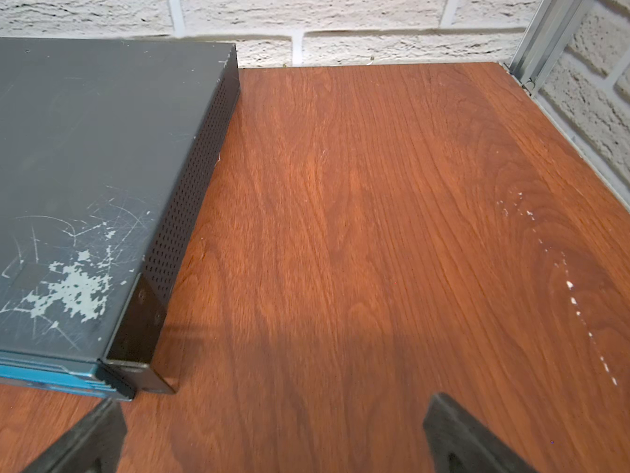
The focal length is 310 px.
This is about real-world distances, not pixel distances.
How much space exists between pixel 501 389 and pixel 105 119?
298 mm

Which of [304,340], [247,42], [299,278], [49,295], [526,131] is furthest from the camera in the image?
[247,42]

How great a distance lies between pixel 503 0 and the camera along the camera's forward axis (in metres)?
0.383

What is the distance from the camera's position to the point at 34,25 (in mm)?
340

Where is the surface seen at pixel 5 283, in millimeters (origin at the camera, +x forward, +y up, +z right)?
(135, -21, -151)

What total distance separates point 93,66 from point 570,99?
0.497 meters

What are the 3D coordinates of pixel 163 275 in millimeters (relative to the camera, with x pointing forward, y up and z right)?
(170, -20, -87)

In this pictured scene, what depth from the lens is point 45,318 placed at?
0.416 ft

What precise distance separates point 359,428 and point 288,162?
190 mm

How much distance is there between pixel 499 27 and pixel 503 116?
14.9 centimetres

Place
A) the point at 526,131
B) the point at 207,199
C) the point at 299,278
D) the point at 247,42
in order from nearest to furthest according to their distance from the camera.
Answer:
1. the point at 299,278
2. the point at 207,199
3. the point at 526,131
4. the point at 247,42

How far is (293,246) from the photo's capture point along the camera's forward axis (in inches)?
8.52

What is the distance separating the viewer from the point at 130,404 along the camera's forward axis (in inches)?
5.88

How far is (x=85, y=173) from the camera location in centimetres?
18.4

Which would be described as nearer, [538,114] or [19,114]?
[19,114]

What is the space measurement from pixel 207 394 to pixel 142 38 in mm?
401

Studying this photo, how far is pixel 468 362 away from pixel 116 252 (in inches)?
7.58

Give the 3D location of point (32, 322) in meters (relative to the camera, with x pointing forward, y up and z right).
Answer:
(0.125, -0.036, -0.126)

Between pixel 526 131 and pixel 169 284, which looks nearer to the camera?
pixel 169 284

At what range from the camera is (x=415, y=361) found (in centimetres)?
17.7

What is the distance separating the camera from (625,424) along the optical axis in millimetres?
169

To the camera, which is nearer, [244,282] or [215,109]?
[244,282]

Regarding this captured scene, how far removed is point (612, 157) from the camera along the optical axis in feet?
1.132
